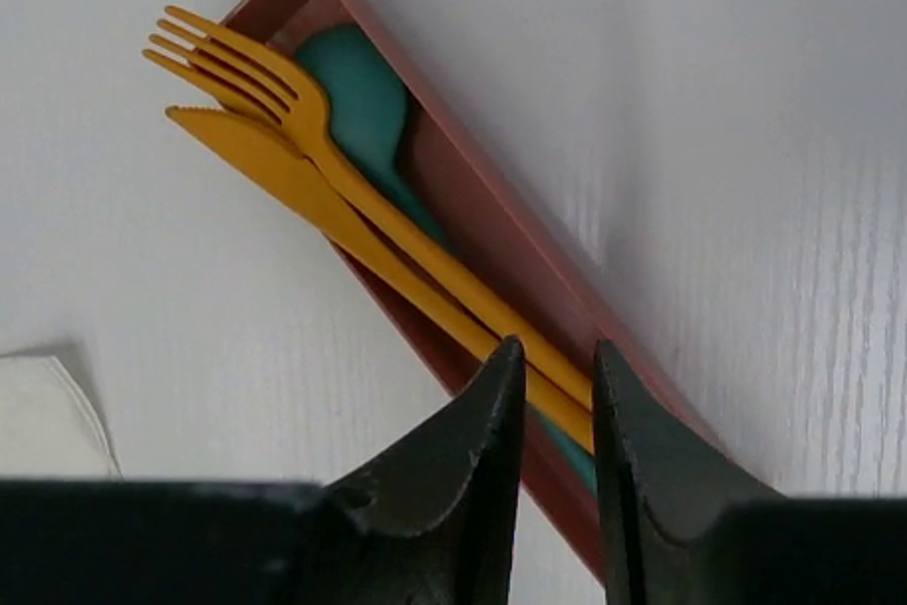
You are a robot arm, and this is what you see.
> To widen the gripper's gap from the teal spoon located at x=366, y=92, is a move to the left or to the right needed?
Right.
> Which horizontal side of the robot's hand does the utensil located at x=239, y=139 occupy in the photo?
Left.
> Would going 6.4 cm forward take the gripper's fingertips beyond the teal spoon located at x=366, y=92?
No.
